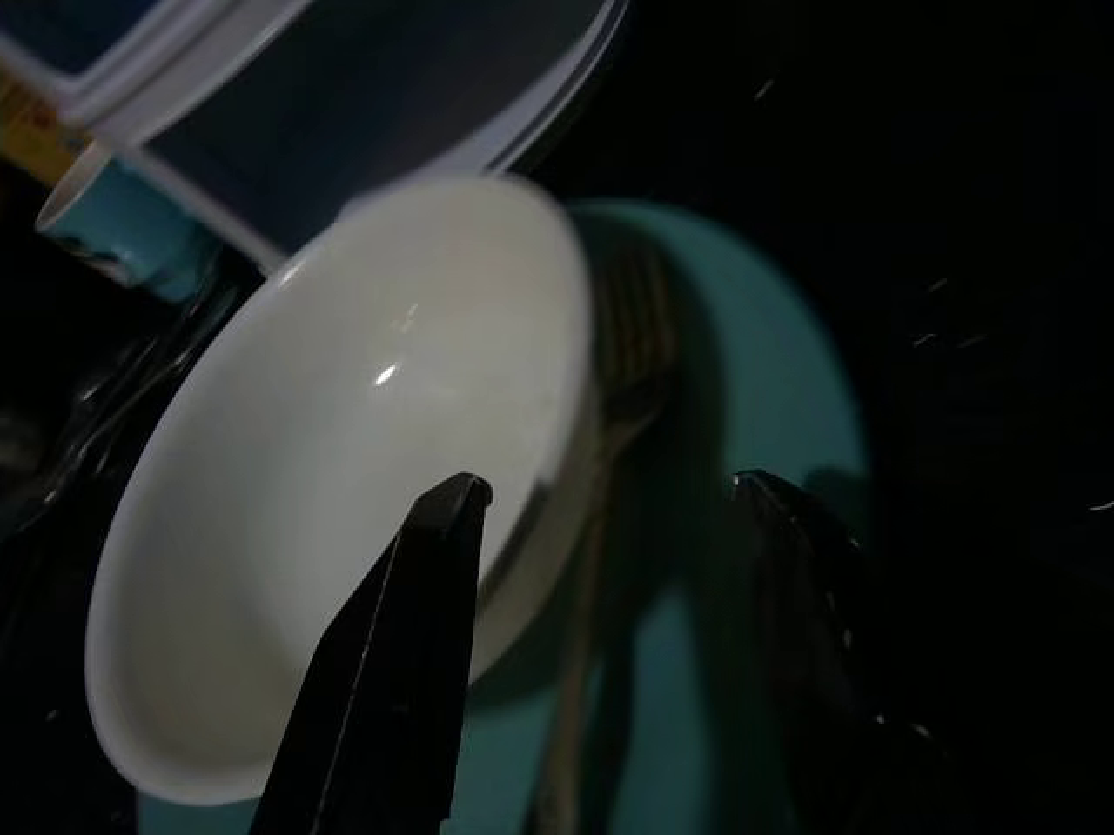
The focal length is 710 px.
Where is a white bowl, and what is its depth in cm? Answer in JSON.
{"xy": [348, 489], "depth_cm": 20.6}
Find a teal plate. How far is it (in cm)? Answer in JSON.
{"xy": [768, 385], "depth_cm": 15.7}
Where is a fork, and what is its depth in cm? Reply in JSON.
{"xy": [634, 407], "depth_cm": 16.2}
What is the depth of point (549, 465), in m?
0.12
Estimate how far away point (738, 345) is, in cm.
16.7
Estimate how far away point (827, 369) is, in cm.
15.3
